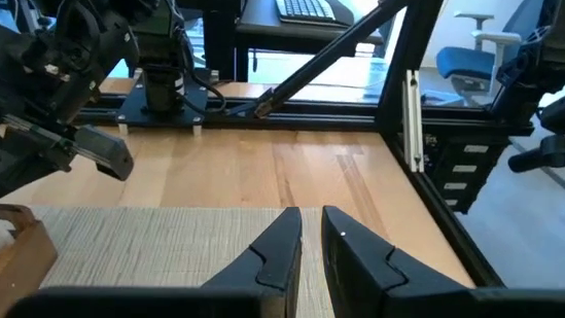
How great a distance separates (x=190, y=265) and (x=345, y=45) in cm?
36.6

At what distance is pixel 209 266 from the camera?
12.71 inches

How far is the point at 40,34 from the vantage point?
9.02 inches

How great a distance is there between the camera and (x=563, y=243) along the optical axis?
1427mm

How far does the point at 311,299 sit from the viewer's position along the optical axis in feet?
0.99

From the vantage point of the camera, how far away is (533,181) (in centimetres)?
178.5

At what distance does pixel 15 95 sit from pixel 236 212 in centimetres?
22.9

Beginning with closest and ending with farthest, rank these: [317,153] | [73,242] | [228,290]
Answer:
[228,290] → [73,242] → [317,153]

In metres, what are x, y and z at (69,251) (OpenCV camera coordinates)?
(-0.207, 0.090, 0.319)

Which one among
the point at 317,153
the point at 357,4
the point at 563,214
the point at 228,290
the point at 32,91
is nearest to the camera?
the point at 228,290

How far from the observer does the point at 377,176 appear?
0.47 m

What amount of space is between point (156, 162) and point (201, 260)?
176 millimetres

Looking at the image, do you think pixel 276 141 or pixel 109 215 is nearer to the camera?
pixel 109 215

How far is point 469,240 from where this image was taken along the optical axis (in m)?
0.38

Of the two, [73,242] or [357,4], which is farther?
[357,4]

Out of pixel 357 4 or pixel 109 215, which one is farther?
pixel 357 4

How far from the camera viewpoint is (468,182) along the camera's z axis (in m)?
0.63

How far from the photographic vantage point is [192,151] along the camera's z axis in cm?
47.0

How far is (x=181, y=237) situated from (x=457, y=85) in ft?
7.09

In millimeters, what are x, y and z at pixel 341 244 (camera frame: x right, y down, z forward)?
(15, 21, 83)

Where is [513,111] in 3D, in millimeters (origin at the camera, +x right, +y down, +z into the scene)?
(400, -82, 576)

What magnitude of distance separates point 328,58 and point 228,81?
232 mm

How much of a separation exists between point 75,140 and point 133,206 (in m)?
0.14
